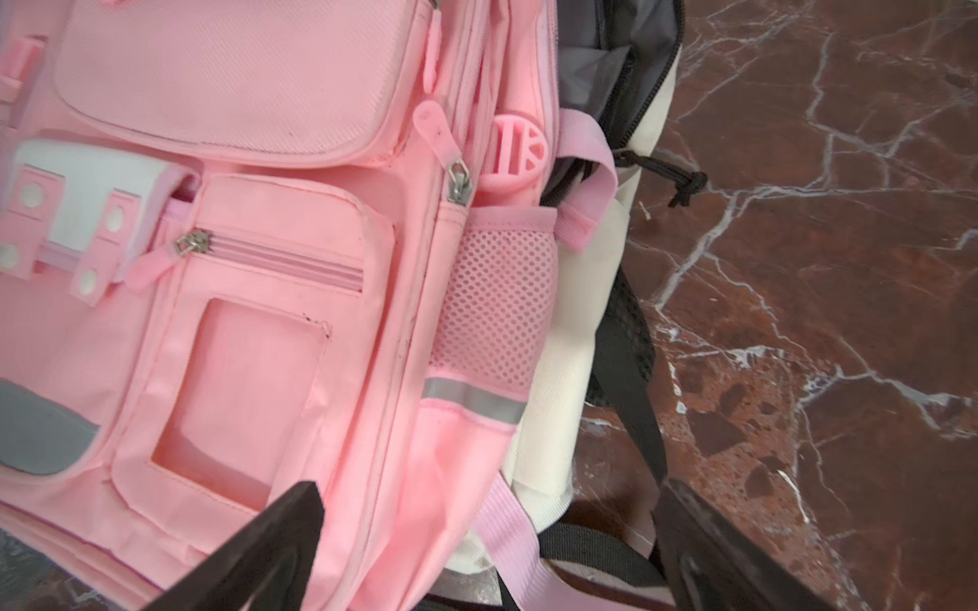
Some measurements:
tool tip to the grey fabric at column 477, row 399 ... 2.2in
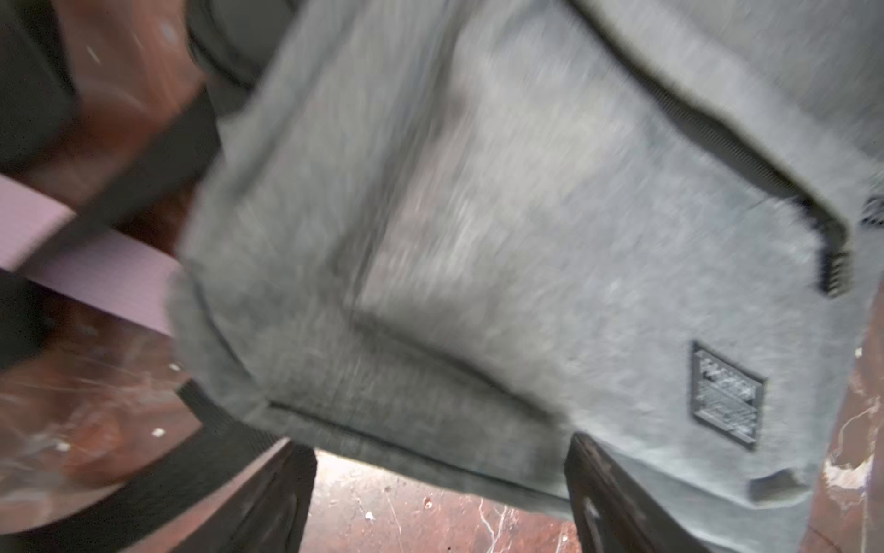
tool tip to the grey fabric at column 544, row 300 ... 2.3in
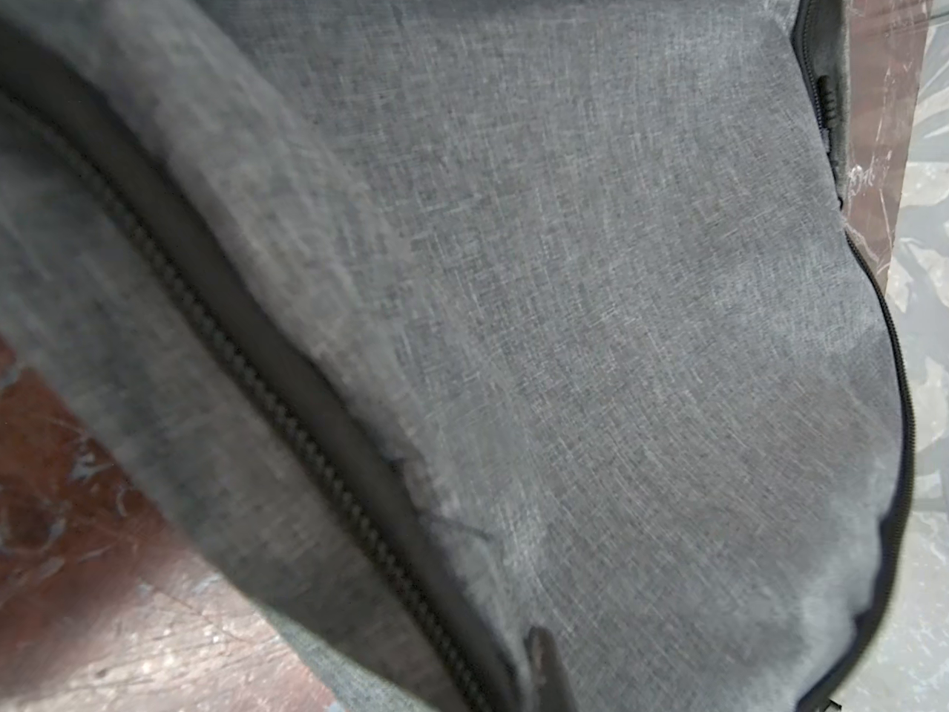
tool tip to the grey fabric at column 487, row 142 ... 3.8in
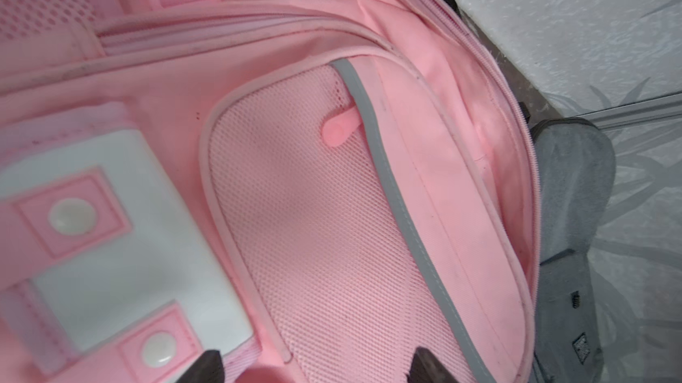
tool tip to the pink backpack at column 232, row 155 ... 3.5in
